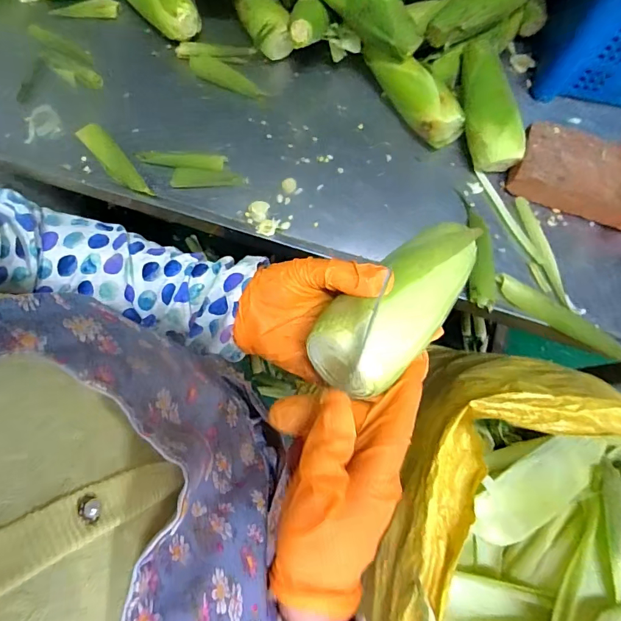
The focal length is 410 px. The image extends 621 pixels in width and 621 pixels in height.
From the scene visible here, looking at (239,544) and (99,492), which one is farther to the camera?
(239,544)

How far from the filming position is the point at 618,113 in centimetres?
69.7

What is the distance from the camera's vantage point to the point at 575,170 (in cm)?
60.9

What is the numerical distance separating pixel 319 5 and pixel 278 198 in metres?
0.312

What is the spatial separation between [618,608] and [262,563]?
1.129 feet

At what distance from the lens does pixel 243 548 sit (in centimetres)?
25.4

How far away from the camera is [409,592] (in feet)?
1.451

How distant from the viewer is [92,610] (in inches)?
6.82

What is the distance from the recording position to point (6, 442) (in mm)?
169

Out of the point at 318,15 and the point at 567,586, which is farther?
the point at 318,15

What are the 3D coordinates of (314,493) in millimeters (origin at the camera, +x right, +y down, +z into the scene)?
(0, 103, 245)

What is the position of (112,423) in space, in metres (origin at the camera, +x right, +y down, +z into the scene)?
(-0.107, 0.059, 0.214)

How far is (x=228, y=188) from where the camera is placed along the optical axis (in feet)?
2.049

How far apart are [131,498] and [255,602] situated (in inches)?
3.83

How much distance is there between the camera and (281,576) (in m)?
0.248

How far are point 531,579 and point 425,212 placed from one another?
469mm

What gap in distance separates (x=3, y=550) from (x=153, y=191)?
55.7 cm

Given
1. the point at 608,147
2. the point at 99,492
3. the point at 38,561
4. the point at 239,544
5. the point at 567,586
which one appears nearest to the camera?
the point at 38,561

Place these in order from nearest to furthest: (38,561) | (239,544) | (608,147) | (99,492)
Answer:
(38,561) < (99,492) < (239,544) < (608,147)

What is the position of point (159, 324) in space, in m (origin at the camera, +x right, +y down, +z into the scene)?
(-0.126, 0.010, 0.329)

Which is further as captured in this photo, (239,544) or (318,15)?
(318,15)

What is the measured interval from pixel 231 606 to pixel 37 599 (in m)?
0.100

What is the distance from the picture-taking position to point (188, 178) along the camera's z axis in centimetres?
62.1
